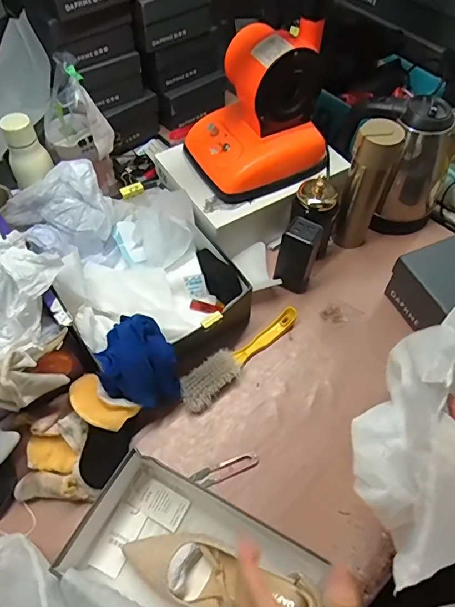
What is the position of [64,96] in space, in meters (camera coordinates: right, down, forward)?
(-0.251, -0.319, 0.682)

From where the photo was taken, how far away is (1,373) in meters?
0.53

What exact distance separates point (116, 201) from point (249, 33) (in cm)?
34.4

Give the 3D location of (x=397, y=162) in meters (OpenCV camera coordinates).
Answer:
(0.286, -0.237, 0.747)

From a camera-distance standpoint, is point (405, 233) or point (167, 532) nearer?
point (167, 532)

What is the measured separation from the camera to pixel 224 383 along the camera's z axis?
2.185 ft

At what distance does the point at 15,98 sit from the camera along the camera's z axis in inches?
36.65

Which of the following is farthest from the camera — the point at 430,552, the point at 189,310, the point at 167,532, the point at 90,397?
the point at 189,310

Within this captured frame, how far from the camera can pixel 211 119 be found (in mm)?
764

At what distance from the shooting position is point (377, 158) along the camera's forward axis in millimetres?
672

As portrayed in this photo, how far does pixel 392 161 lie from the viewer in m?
0.70

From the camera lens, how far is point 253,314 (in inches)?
30.25

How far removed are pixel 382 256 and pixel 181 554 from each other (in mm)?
607

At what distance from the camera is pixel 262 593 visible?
0.33 meters

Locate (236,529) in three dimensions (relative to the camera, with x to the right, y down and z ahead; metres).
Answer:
(0.012, 0.292, 0.572)

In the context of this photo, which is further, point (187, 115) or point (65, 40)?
point (187, 115)

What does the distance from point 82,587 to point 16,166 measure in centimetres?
62.0

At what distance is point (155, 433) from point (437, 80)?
34.44 inches

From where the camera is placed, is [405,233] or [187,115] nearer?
[405,233]

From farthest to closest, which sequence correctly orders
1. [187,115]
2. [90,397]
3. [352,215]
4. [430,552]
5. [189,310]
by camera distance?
[187,115]
[352,215]
[189,310]
[90,397]
[430,552]

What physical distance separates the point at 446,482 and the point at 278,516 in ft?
0.96

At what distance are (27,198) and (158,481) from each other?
0.49m

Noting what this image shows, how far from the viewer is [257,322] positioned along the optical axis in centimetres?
77.1
